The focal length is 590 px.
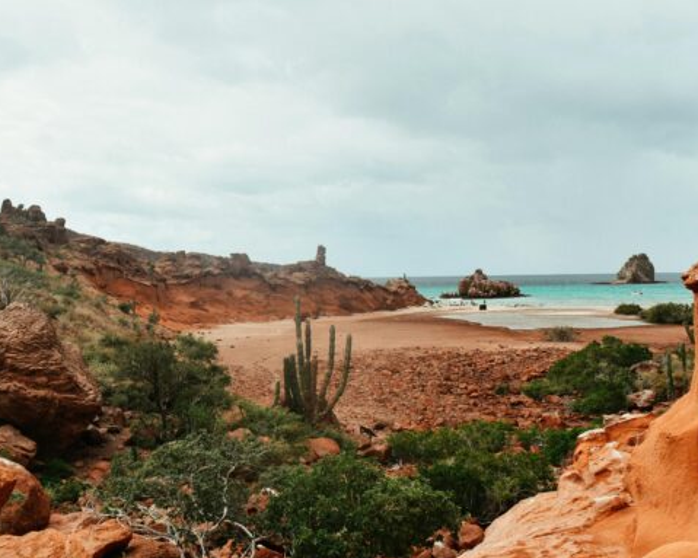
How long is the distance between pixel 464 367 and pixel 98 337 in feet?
41.5

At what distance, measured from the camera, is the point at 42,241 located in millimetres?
43851

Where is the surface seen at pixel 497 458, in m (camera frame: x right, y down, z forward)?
(2.35, 2.83, 9.37)

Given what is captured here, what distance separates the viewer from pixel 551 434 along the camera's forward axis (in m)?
11.1

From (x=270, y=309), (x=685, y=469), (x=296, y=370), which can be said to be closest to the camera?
(x=685, y=469)

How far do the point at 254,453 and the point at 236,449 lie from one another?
0.38 metres

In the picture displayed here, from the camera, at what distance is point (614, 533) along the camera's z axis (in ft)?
13.7

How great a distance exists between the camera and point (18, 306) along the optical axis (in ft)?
35.9

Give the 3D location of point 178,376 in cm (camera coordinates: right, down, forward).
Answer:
(-361, 207, 1291)

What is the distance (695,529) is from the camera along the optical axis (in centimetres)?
358

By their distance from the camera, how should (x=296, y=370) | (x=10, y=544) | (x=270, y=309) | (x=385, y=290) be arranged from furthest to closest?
1. (x=385, y=290)
2. (x=270, y=309)
3. (x=296, y=370)
4. (x=10, y=544)

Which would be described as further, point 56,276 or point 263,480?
point 56,276

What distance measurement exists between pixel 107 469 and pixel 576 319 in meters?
40.3

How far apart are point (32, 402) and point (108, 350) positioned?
744 cm

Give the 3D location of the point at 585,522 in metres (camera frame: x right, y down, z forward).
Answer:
(1.76, 1.81, 4.41)

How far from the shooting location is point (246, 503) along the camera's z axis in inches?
304

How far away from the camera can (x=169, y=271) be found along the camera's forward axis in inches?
2247

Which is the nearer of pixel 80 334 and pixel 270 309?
pixel 80 334

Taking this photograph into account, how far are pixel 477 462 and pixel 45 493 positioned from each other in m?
5.76

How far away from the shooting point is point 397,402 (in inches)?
701

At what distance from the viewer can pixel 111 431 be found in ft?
38.9

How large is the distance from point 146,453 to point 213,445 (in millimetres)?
3532
